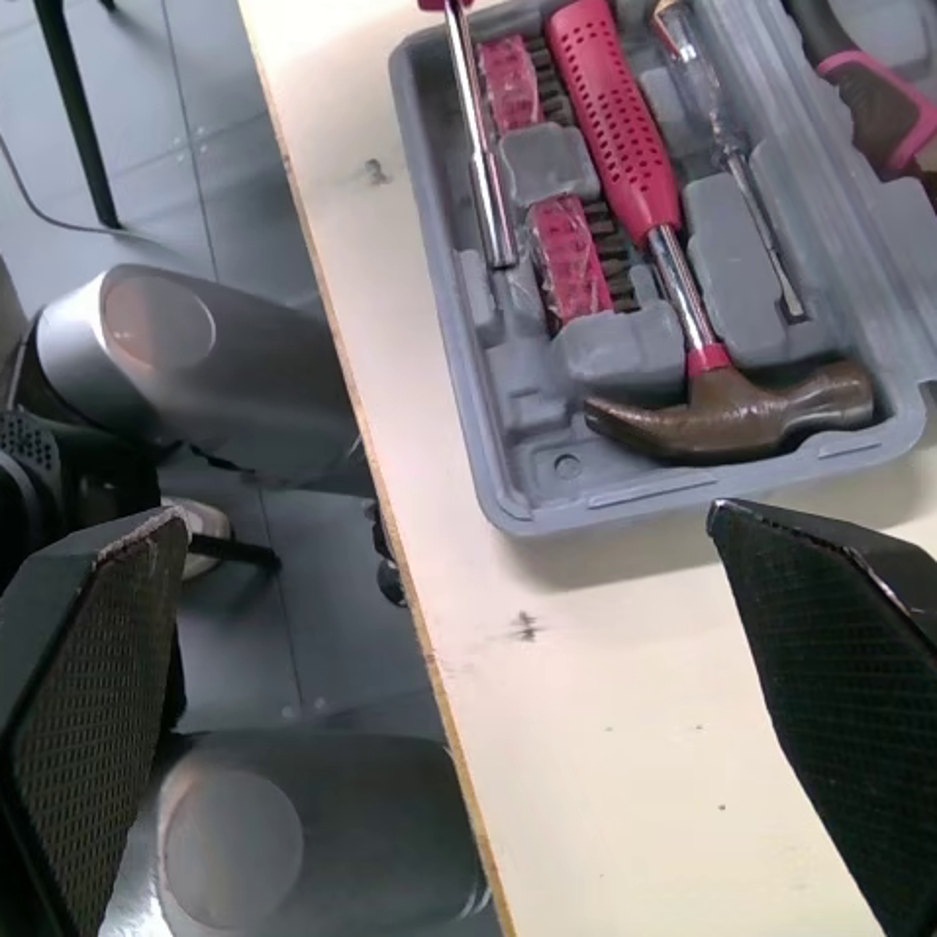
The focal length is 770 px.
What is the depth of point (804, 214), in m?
0.227
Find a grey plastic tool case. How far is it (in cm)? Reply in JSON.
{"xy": [892, 300], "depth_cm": 21.2}
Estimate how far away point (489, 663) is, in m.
0.224
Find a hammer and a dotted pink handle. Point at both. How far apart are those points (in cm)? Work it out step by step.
Hammer: pixel (730, 418), depth: about 21.2 cm
Dotted pink handle: pixel (612, 114), depth: about 25.6 cm
Difference across the image: about 10.6 cm
Depth difference = 25.6 - 21.2 = 4.4 cm
Total distance = sqrt(difference across the image^2 + depth difference^2) = sqrt(10.6^2 + 4.4^2) = 11.5 cm
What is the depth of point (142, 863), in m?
0.282
